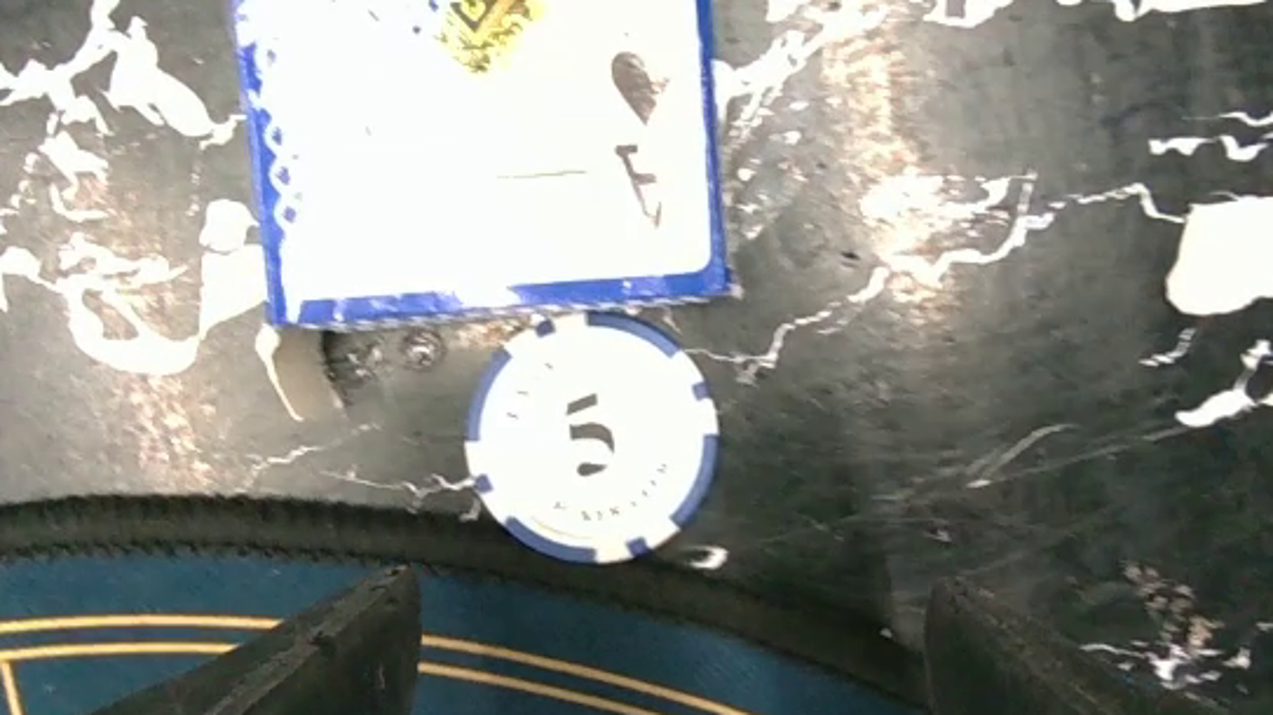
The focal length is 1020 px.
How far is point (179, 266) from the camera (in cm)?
16.1
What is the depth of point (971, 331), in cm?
16.5
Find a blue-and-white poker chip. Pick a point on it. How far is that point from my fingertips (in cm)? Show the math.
Where the fingertips would meet: at (668, 595), depth ~ 14.9 cm
Blue-and-white poker chip: at (589, 411), depth ~ 16.4 cm
Forward = object depth - fingertip depth = 16.4 - 14.9 = 1.5 cm
Right of the fingertips ~ -1.3 cm
Down from the fingertips ~ -2.8 cm
Straight-line distance = sqrt(forward**2 + right**2 + down**2) = sqrt(1.5**2 + (-1.3)**2 + (-2.8)**2) = 3.4 cm
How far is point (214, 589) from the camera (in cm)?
16.5
